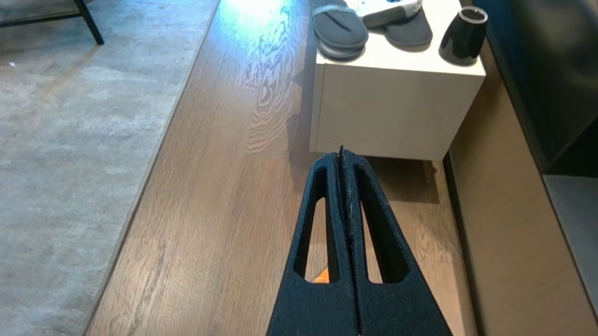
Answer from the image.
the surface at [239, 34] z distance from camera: 1595 millimeters
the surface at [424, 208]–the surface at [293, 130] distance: 492 millimeters
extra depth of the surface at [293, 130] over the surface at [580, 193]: 607 millimeters
